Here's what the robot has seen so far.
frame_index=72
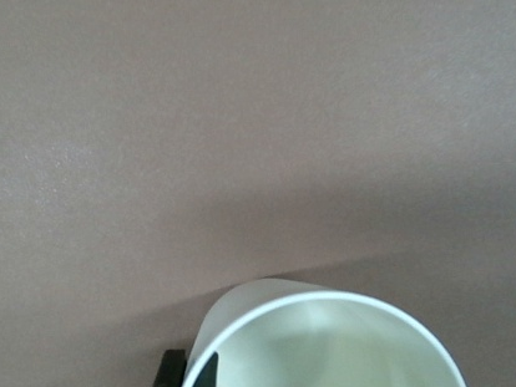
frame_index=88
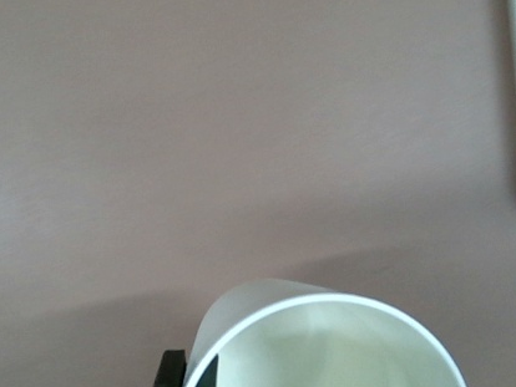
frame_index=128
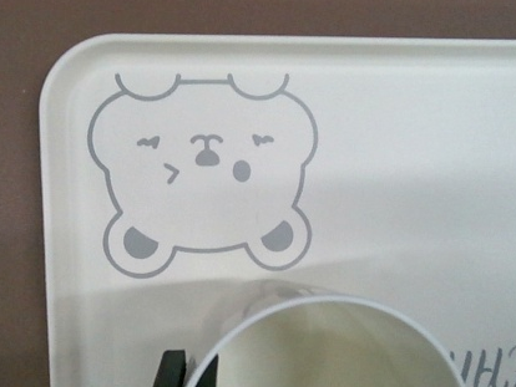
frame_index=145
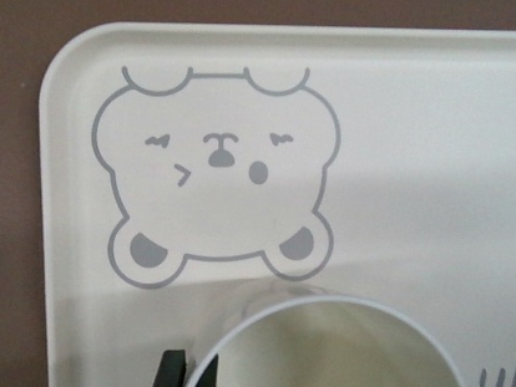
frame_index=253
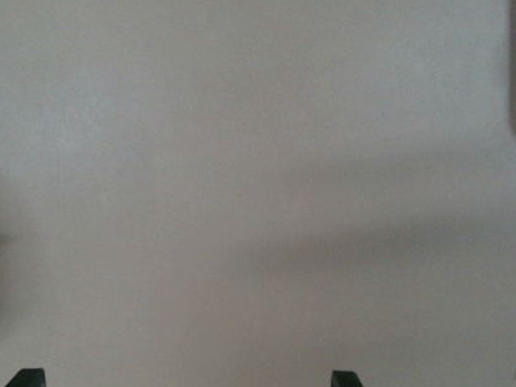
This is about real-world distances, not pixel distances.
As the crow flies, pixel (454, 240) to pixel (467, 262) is 3.0cm.
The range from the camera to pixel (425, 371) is 54.6cm.
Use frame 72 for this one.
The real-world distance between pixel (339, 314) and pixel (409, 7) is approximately 12.9cm.
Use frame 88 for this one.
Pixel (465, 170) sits 30.0cm from the camera.
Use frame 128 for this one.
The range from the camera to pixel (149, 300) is 20.9cm.
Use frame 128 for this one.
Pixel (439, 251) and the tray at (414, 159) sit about 4.6cm from each other.
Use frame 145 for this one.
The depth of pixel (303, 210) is 20.7cm.
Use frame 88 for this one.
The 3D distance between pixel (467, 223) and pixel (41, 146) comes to 25.4cm.
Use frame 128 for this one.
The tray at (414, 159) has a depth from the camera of 23.9cm.
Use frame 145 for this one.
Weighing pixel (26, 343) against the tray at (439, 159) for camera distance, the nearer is pixel (26, 343).
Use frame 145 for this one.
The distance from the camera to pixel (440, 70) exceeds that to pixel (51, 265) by 4.7cm.
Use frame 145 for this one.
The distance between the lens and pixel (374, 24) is 22.0cm.
